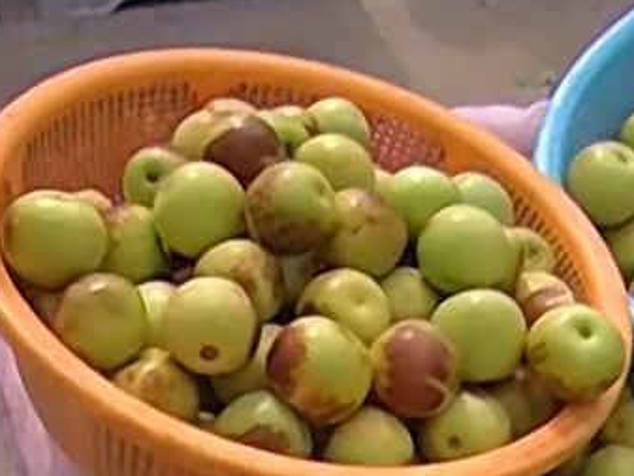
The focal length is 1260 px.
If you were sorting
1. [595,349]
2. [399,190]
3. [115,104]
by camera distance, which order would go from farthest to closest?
[115,104] → [399,190] → [595,349]

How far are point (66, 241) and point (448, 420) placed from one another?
0.149 m

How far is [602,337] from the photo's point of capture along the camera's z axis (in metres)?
0.446

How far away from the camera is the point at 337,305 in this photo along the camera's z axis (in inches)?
17.61

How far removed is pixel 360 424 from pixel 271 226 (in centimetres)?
7.8

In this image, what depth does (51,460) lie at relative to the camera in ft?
1.789

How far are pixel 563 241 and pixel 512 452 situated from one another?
145 millimetres

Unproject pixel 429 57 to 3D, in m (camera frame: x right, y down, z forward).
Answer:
(0.146, -0.233, 1.648)

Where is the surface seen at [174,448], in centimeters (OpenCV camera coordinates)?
(-4.6, 6.7, 40.0)

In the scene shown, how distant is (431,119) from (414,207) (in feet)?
0.336

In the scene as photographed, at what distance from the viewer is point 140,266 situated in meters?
0.486

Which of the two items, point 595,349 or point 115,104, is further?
point 115,104

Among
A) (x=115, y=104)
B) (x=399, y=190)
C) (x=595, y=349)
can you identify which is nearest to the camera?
(x=595, y=349)

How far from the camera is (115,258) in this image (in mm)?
477

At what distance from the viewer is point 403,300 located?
47.9 cm

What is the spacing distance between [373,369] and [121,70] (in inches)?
7.78

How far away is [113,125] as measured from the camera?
0.566 m

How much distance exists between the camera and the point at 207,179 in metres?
0.472

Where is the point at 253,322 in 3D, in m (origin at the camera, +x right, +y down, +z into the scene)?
(-0.022, 0.029, 0.424)

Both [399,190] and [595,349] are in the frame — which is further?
[399,190]

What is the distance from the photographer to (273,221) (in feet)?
1.479

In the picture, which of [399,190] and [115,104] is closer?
[399,190]

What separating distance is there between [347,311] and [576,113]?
9.10 inches
